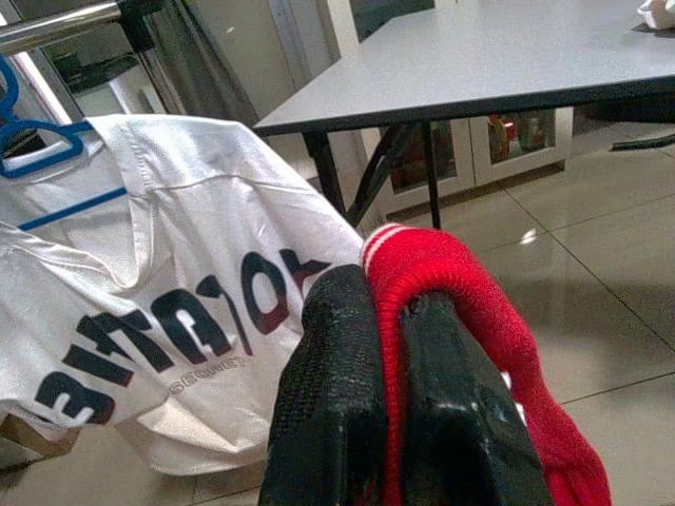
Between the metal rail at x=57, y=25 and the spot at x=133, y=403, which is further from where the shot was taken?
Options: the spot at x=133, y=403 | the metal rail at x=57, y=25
the spot at x=133, y=403
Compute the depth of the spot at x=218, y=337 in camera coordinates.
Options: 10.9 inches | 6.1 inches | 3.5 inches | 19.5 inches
19.5 inches
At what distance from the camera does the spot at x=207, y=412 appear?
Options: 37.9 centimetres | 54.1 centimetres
54.1 centimetres
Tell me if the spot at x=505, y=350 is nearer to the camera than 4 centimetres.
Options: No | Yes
No
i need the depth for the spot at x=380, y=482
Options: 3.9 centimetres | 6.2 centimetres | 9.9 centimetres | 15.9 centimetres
6.2 centimetres
